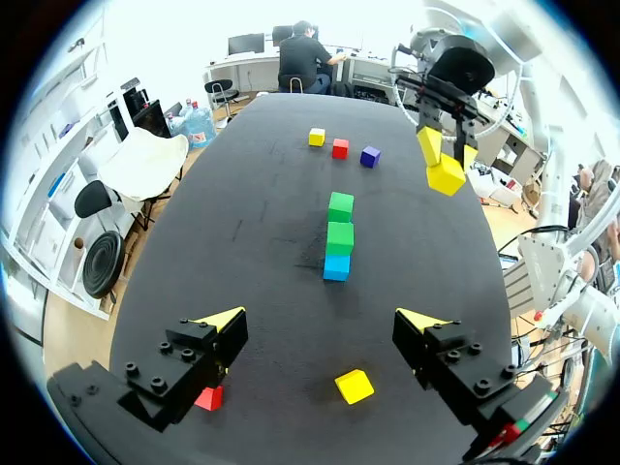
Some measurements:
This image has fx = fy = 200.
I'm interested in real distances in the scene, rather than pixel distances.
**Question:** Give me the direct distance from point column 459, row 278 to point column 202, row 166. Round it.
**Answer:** 55 cm

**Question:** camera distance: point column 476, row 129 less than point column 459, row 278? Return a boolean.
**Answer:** false

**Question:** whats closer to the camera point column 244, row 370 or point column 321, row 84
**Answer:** point column 244, row 370

